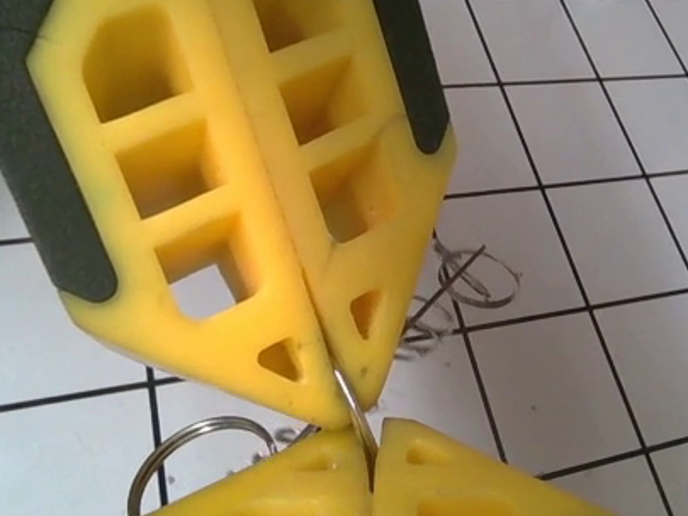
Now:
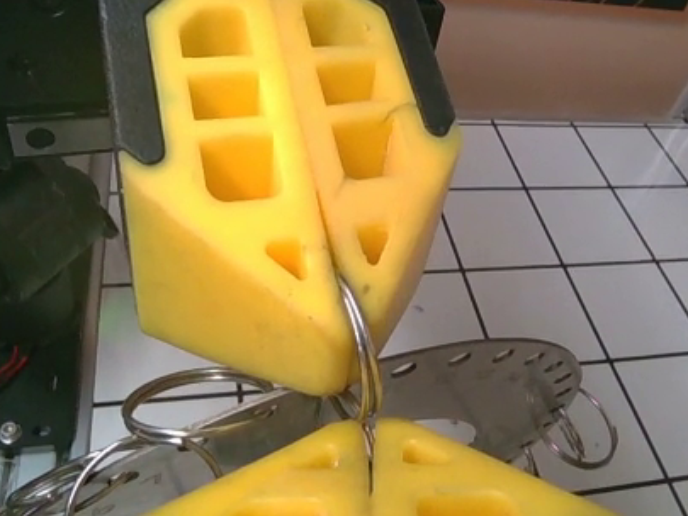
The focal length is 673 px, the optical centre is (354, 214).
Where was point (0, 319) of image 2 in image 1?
out of view
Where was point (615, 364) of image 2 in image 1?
[547, 190]
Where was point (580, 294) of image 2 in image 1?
[516, 116]
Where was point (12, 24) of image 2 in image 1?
moved
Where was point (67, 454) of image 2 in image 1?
out of view
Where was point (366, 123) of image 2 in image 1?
moved
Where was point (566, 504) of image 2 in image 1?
on the gripper
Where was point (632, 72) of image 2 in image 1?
out of view
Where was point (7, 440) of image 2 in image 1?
out of view
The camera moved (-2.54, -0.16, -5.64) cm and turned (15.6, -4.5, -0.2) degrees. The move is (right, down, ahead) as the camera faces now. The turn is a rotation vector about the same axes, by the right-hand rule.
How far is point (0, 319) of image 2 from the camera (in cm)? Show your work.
Match in image 1: out of view, so can't triangulate
Estimated depth ≈ 42.1 cm
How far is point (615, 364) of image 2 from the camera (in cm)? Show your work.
Match in image 1: (547, 190)
Lens distortion: small
Without the rotation = (547, 190) rotated by (-15.6, 4.5, 0.2) degrees = (612, 379)
Shift in y = 379 − 364 = 15 px
Pixels from centre = 379 − 214 = 165 px
Depth = (focal length × move down − pixels from centre × move ahead) / shift = (673 × (-0.16) − 165 × (-5.64)) / 15 = (-107.68 − (-930.6)) / 15 = 822.92 / 15 = 54.9 cm
